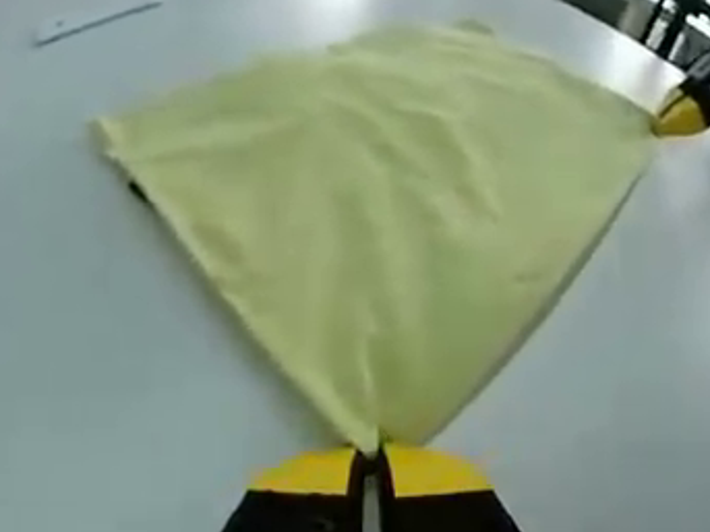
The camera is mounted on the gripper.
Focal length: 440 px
Query: What distance separates the spot at (x=599, y=3) from the camera (mm)?
Result: Judging by eye, the spot at (x=599, y=3) is 1965 mm from the camera.
Query: Estimate how far from the lens the spot at (x=458, y=528) is. Answer in mm.
Result: The camera sees the spot at (x=458, y=528) at a depth of 72 mm.
Query: Given the spot at (x=19, y=230) and the spot at (x=199, y=520), return the one closer to the camera.
Result: Weighing the spot at (x=19, y=230) against the spot at (x=199, y=520) for camera distance, the nearer is the spot at (x=199, y=520).
Query: How far into the scene is the spot at (x=530, y=305), counting from the camera (mm)?
Result: The z-distance from the camera to the spot at (x=530, y=305) is 164 mm.
Query: What's the 3D distance the spot at (x=530, y=305) to the spot at (x=19, y=230) (mm)?
Result: A straight line from the spot at (x=530, y=305) to the spot at (x=19, y=230) would be 224 mm long.
